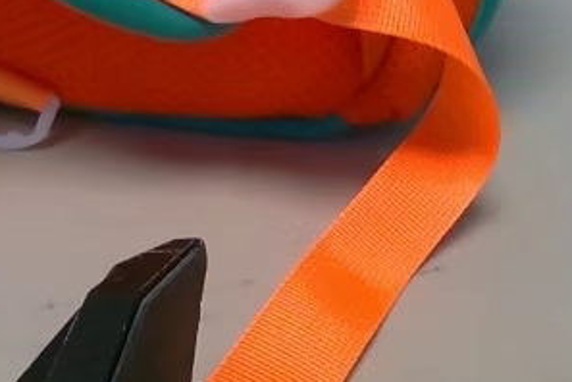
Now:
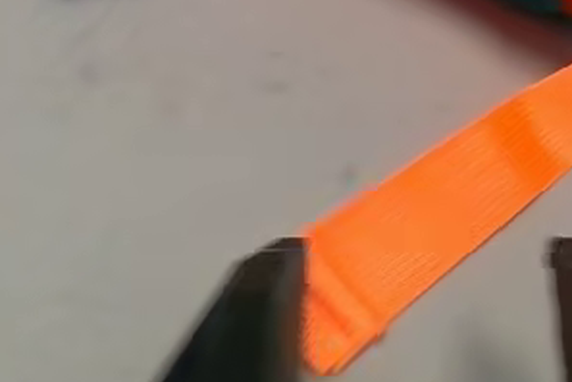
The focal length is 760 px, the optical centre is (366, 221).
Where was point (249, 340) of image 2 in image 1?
on the gripper
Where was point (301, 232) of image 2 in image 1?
out of view
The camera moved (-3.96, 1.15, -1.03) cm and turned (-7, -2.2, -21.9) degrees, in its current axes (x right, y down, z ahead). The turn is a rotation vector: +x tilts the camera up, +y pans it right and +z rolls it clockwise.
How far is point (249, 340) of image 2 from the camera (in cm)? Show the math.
Same point in image 1: it moves with the camera, so can't triangulate
Depth ≈ 9.2 cm
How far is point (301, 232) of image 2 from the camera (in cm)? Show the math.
Same point in image 1: out of view, so can't triangulate
Depth ≈ 15.5 cm
